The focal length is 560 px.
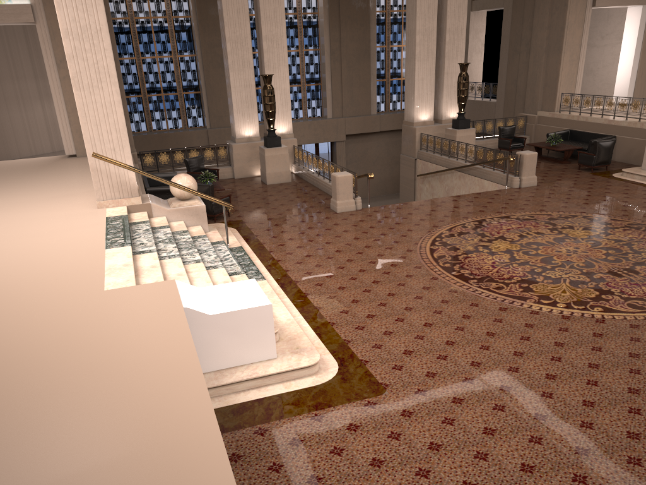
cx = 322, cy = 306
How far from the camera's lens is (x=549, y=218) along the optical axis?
36.9 ft

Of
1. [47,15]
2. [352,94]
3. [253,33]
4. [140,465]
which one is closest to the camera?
[140,465]

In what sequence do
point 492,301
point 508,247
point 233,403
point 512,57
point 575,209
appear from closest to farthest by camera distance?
point 233,403
point 492,301
point 508,247
point 575,209
point 512,57

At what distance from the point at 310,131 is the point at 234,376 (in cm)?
1910

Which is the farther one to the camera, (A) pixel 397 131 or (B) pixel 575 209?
(A) pixel 397 131

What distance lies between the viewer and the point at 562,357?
6.27m

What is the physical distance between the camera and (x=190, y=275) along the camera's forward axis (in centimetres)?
753

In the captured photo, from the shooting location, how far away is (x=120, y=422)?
3868 mm

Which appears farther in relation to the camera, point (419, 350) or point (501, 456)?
point (419, 350)

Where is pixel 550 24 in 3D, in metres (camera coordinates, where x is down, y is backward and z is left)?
(-9.18, -18.11, -7.41)

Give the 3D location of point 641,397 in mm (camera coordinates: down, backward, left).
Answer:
(902, -5507, -3154)

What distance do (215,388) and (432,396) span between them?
2.25 m

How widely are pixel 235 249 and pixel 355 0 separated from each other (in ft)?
55.6

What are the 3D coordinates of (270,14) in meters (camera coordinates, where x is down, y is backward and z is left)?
(-7.99, -15.24, 1.44)

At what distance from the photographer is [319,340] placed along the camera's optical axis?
690 cm

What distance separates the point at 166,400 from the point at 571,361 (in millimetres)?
4440

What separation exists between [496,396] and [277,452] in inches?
90.4

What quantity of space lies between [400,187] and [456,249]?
9970 mm

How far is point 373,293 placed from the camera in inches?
321

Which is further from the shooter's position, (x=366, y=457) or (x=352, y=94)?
(x=352, y=94)

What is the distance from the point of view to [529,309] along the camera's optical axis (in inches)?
293

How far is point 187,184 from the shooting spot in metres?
10.1

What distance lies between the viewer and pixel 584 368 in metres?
6.04
